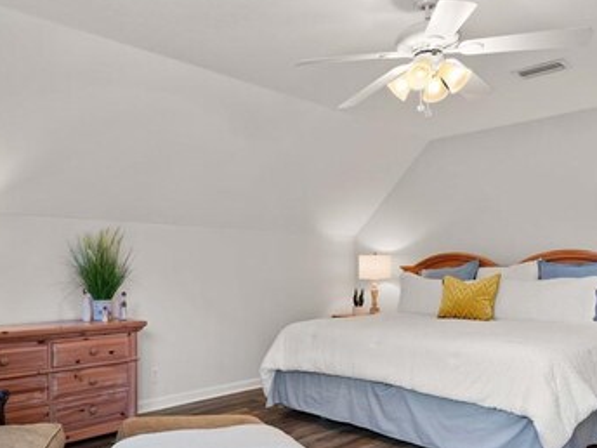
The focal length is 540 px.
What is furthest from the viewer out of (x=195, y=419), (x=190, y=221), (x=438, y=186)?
(x=438, y=186)

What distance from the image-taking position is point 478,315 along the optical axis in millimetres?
4637

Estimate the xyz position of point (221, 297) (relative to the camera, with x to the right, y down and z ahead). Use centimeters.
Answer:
(-73, 69, 494)

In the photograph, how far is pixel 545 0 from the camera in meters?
2.93

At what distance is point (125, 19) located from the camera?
109 inches

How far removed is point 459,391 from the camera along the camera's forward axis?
3.28 meters

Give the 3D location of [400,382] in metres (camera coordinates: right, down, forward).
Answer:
(0.63, 1.02, 3.54)

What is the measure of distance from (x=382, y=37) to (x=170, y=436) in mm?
2384

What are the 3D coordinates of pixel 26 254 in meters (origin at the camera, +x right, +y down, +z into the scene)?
(-1.92, 0.21, 3.59)

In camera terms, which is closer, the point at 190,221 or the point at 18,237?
the point at 18,237

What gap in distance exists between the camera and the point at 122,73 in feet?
10.6

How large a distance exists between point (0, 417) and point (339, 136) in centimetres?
359

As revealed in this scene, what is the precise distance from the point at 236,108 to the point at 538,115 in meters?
2.76

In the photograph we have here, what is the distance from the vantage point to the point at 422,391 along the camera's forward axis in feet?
11.2

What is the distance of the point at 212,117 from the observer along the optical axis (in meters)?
3.93

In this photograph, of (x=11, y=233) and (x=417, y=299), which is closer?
(x=11, y=233)

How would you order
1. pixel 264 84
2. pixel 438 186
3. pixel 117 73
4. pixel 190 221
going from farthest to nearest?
pixel 438 186 → pixel 190 221 → pixel 264 84 → pixel 117 73

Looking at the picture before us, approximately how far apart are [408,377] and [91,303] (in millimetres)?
2219

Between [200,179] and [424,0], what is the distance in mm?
2255

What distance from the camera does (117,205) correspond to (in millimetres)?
4041

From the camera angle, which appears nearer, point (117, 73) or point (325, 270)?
point (117, 73)

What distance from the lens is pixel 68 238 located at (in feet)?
12.6

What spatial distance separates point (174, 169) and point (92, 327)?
1377 mm
